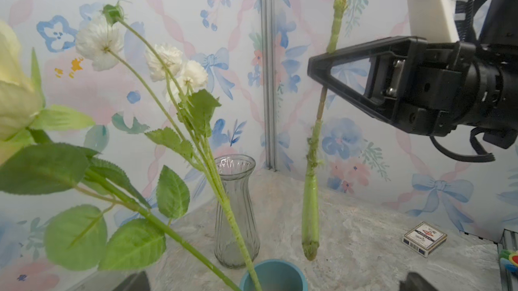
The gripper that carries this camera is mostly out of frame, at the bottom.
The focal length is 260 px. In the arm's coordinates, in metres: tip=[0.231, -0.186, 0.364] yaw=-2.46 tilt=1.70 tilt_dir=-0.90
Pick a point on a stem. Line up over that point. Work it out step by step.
Stem: pixel (156, 222)
Going straight down, the gripper lands: below the image
Error right in the image ≈ -0.093 m
Error up in the image ≈ 0.105 m
Image right, in the arm's axes = (cos(yaw), sin(yaw)) = (cos(-2.46), sin(-2.46)) = (-0.777, -0.630)
Image up, in the arm's axes = (-sin(yaw), cos(yaw)) = (0.630, -0.777)
Move = error right × image right + error up × image up = -0.093 × (-0.777, -0.630) + 0.105 × (0.630, -0.777) = (0.138, -0.023) m
Goal = tip + move = (0.231, -0.186) + (0.138, -0.023) = (0.369, -0.209) m
Distance to move = √(0.138² + (-0.023)²) = 0.140 m
Lined up already (within 0.02 m)? 0.140 ≥ 0.02, so no
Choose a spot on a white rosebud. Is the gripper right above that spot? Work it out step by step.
White rosebud: pixel (101, 37)
Going straight down, the gripper lands: below the image
Error right in the image ≈ -0.220 m
Error up in the image ≈ 0.298 m
Image right, in the arm's axes = (cos(yaw), sin(yaw)) = (cos(-2.46), sin(-2.46)) = (-0.777, -0.630)
Image up, in the arm's axes = (-sin(yaw), cos(yaw)) = (0.630, -0.777)
Move = error right × image right + error up × image up = -0.220 × (-0.777, -0.630) + 0.298 × (0.630, -0.777) = (0.359, -0.093) m
Goal = tip + move = (0.231, -0.186) + (0.359, -0.093) = (0.590, -0.279) m
Distance to move = √(0.359² + (-0.093)²) = 0.371 m
Lined up (within 0.02 m)? 0.371 ≥ 0.02, so no
